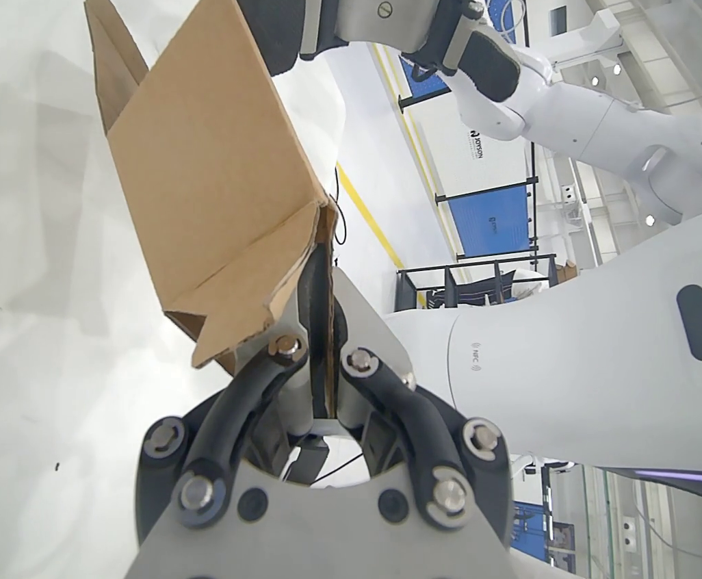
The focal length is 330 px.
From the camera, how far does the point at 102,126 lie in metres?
0.21

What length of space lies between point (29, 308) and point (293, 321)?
0.19m

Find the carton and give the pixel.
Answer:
[209, 179]

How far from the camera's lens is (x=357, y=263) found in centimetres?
204.8

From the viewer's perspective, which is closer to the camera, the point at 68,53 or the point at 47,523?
the point at 47,523

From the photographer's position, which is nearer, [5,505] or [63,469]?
[5,505]

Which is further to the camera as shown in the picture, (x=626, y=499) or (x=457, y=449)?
(x=626, y=499)

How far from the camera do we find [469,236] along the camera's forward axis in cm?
412.0

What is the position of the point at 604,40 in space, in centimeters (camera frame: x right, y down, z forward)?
(324.8, -315.4, 395.4)

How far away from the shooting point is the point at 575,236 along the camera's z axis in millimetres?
4705

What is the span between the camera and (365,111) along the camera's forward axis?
8.035 feet

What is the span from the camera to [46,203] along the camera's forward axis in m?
0.18

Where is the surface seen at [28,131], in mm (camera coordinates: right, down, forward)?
(-198, -97, 173)

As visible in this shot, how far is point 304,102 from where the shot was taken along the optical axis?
497 millimetres

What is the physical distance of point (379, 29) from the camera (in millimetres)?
187

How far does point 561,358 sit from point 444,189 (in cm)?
373.0

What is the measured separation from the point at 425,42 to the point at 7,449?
0.34 m

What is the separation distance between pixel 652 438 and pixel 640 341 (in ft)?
0.29
